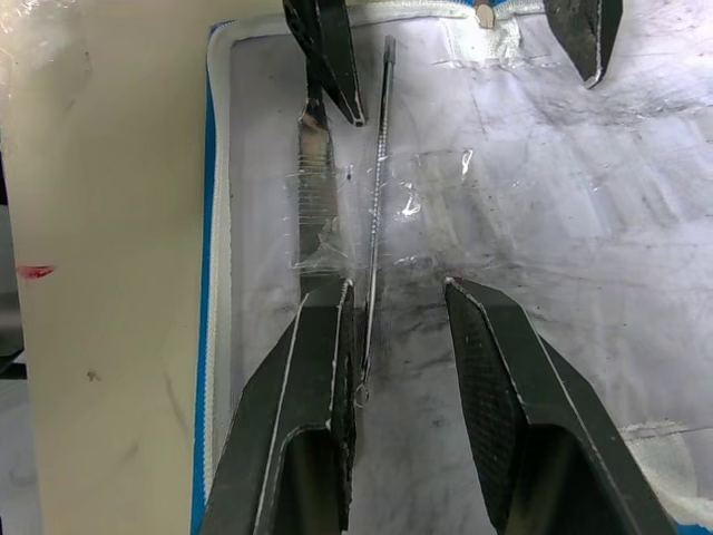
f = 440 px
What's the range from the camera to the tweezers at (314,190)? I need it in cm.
About 11.8 centimetres
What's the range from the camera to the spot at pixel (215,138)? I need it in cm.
About 12.9 centimetres
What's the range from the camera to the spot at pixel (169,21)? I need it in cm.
About 15.3 centimetres
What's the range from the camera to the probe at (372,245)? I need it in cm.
About 11.1 centimetres
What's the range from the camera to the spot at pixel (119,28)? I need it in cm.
About 15.3 centimetres
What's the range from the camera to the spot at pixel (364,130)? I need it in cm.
About 12.5 centimetres
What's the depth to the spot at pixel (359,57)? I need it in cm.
About 13.6 centimetres
